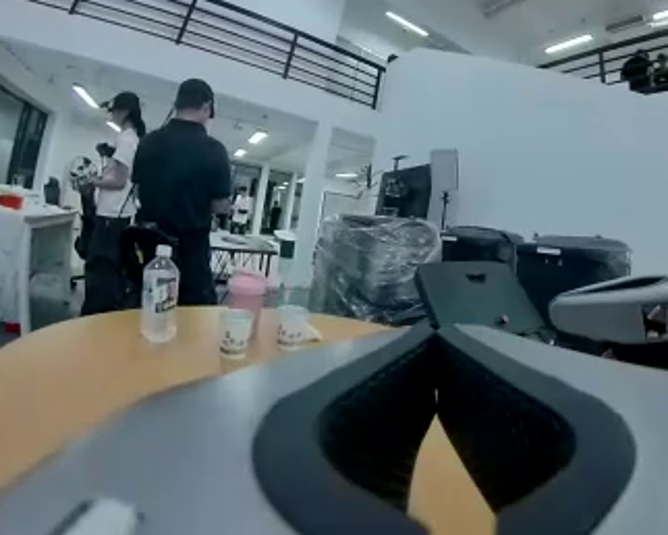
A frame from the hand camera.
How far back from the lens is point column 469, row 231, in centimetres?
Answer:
Approx. 198.1 centimetres
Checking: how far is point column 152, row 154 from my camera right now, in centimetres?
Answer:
Approx. 128.8 centimetres
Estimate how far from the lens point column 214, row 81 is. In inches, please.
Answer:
Approx. 142.5 inches
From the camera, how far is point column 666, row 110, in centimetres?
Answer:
Approx. 111.5 centimetres
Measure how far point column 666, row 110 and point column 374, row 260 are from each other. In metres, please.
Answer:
Approx. 2.198 metres
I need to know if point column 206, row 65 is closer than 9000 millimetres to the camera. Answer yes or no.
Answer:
Yes
